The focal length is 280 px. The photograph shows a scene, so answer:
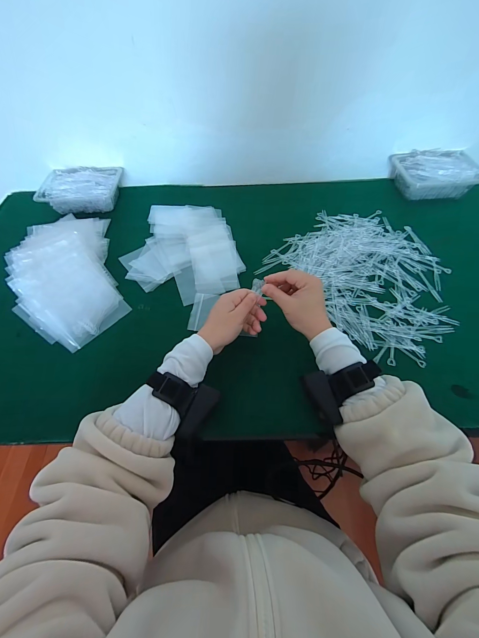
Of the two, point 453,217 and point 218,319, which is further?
point 453,217

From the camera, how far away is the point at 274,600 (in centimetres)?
21.6

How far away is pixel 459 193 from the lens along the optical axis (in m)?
0.626

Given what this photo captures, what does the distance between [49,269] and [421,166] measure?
78.5cm

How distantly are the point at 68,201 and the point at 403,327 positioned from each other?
2.410 ft

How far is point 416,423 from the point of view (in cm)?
31.5

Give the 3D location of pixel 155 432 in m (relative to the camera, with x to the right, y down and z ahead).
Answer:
(-0.102, 0.138, 0.338)

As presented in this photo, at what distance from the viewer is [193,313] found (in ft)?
1.626

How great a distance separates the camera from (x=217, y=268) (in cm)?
55.0

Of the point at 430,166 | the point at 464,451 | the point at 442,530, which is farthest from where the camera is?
the point at 430,166

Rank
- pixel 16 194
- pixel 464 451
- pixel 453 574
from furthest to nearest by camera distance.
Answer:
1. pixel 16 194
2. pixel 464 451
3. pixel 453 574

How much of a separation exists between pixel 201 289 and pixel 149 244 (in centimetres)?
17.2

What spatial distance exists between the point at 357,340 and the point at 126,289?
42.5cm

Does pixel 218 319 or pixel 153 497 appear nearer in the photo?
pixel 153 497

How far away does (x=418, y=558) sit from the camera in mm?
247

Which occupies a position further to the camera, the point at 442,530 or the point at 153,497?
the point at 153,497

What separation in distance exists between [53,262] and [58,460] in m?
0.339

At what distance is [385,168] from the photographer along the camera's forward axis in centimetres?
67.8

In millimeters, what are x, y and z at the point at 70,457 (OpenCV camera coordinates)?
(-186, 153, 307)

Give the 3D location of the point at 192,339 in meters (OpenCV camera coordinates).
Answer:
(-0.068, 0.030, 0.400)

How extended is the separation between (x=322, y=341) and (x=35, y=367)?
462 millimetres

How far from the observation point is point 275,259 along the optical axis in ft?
1.848

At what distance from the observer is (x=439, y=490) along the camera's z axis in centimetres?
27.1
